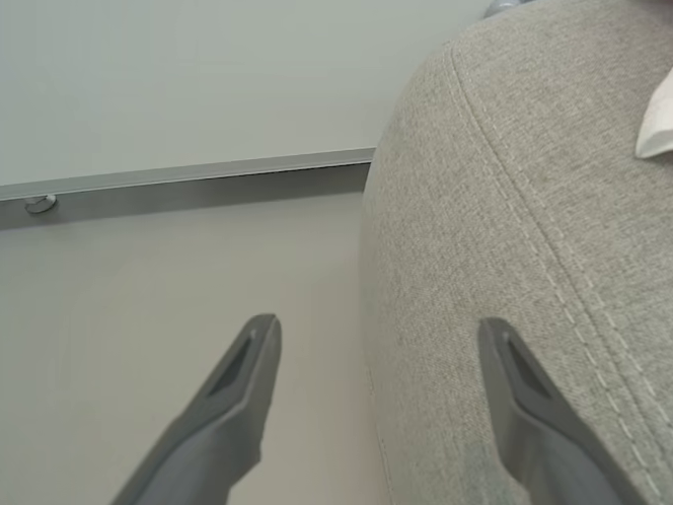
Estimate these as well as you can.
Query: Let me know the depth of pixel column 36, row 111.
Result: 52.1cm.
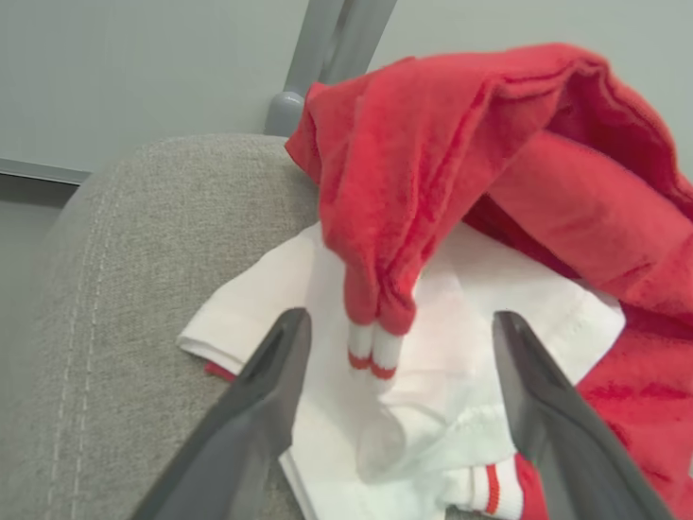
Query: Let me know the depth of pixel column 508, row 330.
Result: 9.6cm.
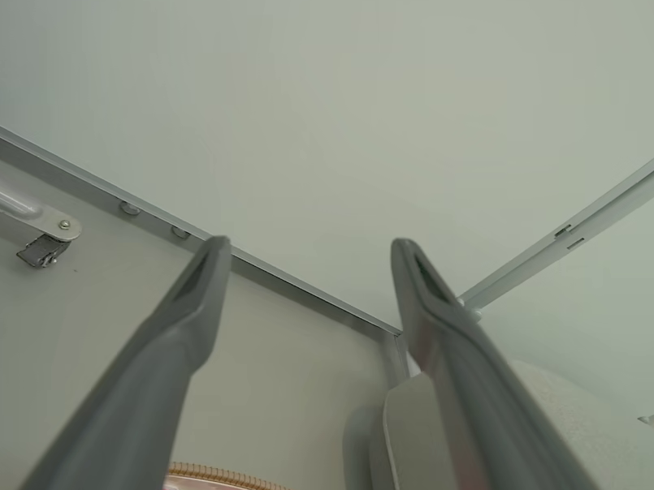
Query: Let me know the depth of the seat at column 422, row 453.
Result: 58.4cm.
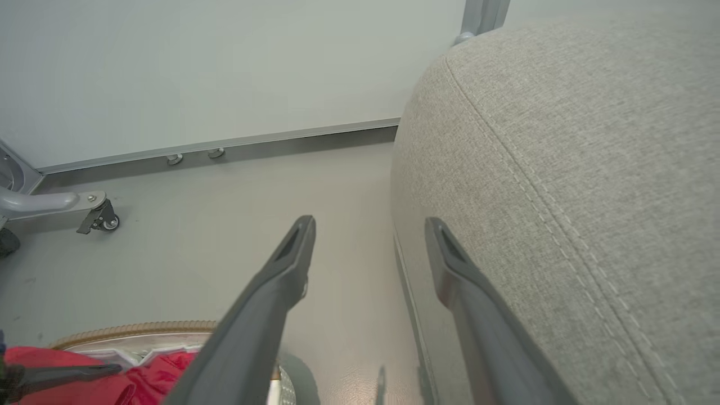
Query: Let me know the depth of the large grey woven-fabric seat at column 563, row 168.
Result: 13.4cm.
